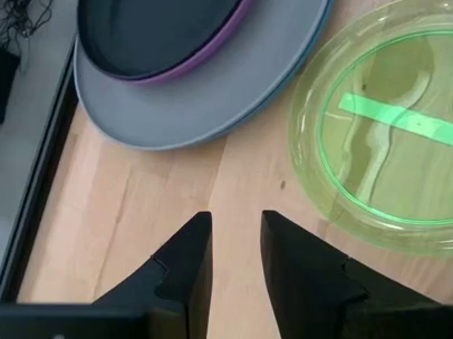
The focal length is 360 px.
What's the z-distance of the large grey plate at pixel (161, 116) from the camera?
315 millimetres
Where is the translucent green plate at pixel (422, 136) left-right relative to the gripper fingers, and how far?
right 120 millimetres
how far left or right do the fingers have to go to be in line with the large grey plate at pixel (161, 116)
left 45 millimetres
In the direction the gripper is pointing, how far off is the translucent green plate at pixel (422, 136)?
110 millimetres
